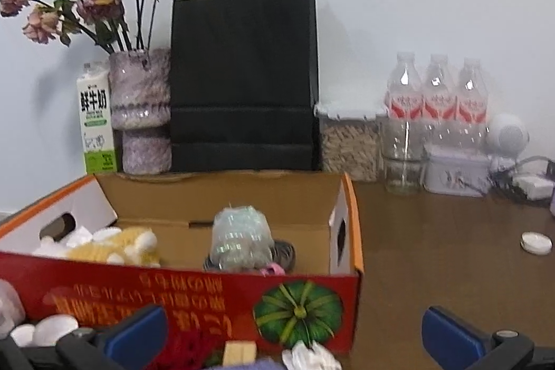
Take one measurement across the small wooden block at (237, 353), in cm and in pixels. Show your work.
Actual size ~ 2.4 cm
Endpoints: (222, 353), (257, 353)
Apparent size = 257 - 222 = 35 px
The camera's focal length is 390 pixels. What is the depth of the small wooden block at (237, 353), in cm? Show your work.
Depth = focal length * actual size / apparent size = 390 * 2.4 / 35 = 26.7 cm
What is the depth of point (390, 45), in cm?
68.1
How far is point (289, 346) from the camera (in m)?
0.272
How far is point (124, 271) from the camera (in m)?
0.257
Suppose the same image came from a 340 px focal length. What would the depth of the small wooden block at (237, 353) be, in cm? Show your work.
Depth = focal length * actual size / apparent size = 340 * 2.4 / 35 = 23.3 cm
